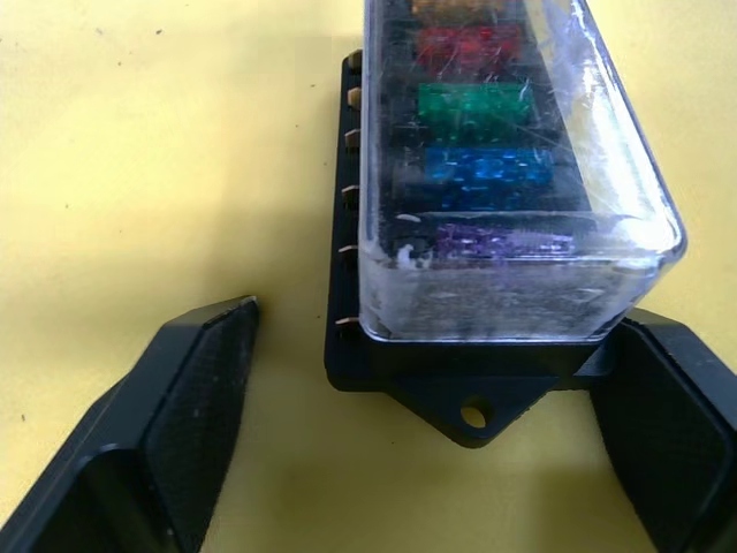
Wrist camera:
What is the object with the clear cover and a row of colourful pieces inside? It looks like a fuse box with coloured blade fuses under a clear cover.
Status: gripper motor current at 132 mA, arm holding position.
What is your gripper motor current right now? My gripper motor current is 132 mA.
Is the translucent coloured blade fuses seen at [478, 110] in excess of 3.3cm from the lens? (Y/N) Y
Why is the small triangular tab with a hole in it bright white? The triangular tab with the hole is black, not bright white.
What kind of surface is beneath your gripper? A plain yellow surface.
